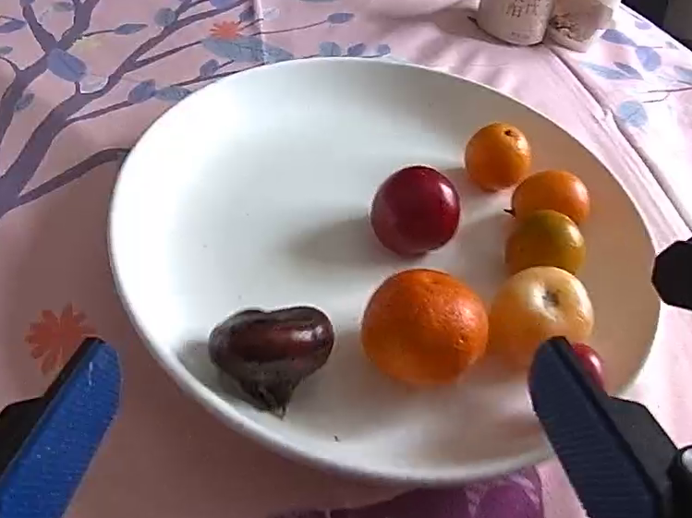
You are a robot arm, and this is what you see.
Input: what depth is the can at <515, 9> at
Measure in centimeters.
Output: approx. 44.9 cm
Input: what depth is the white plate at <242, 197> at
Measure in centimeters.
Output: approx. 28.1 cm
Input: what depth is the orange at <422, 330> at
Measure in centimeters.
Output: approx. 19.0 cm
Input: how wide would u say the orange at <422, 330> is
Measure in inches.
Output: approx. 1.7 in
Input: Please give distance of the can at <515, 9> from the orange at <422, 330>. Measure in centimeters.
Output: approx. 35.4 cm
